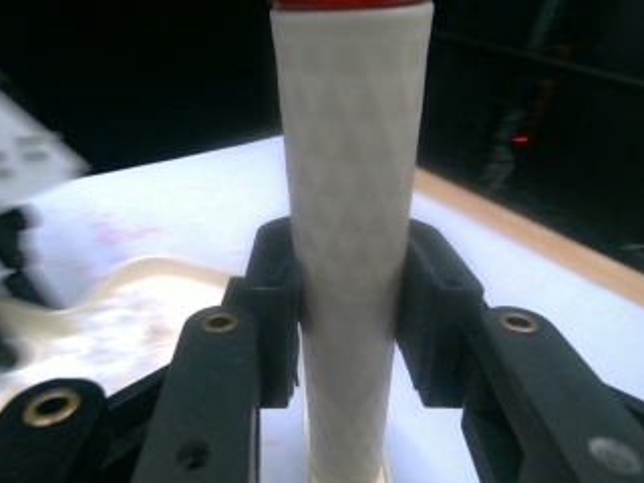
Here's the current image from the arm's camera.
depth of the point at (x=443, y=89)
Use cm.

142.4 centimeters.

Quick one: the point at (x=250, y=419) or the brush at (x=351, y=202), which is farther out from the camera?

The brush at (x=351, y=202).

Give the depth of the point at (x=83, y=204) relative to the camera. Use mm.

387 millimeters.

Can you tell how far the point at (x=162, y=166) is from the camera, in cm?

47.5 centimeters.

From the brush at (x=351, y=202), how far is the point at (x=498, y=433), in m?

0.044 meters.

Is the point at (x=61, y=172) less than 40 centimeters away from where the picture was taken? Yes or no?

Yes.

